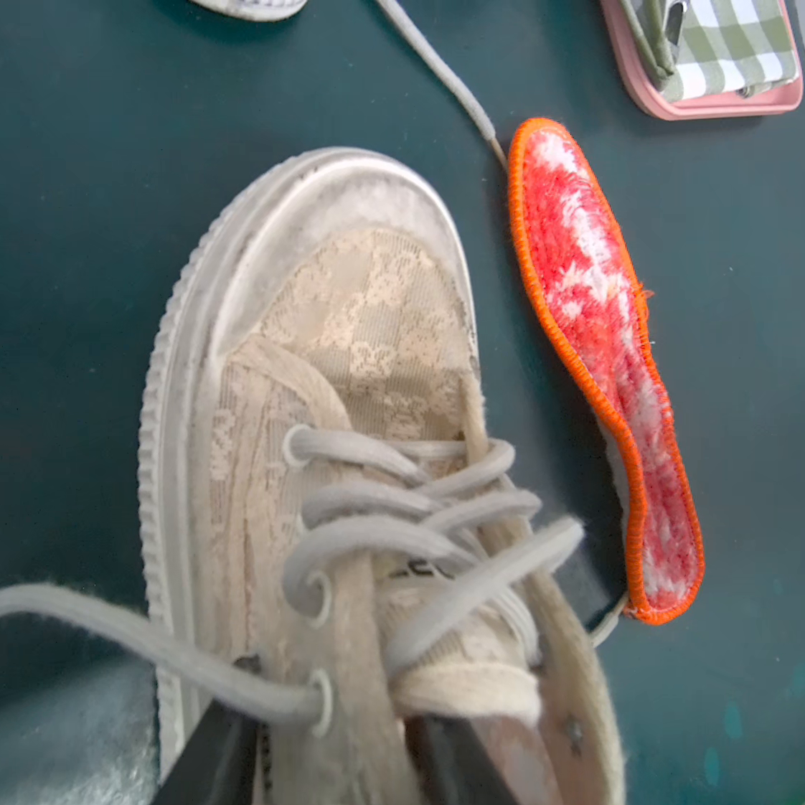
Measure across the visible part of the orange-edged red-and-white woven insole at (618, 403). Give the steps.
Actual size ≈ 23.1 cm
Opposite edges: (531, 120), (683, 610)
Size in the image = sqrt((683 - 531)^2 + (610 - 120)^2) = 513 px
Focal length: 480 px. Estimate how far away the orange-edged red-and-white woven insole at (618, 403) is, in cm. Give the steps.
Depth = focal length * actual size / size in the image = 480 * 23.1 / 513 = 21.6 cm
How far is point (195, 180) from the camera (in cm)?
15.5
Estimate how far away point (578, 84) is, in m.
0.253
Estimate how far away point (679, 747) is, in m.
0.234
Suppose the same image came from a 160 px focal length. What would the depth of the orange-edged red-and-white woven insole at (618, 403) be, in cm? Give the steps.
Depth = focal length * actual size / size in the image = 160 * 23.1 / 513 = 7.2 cm
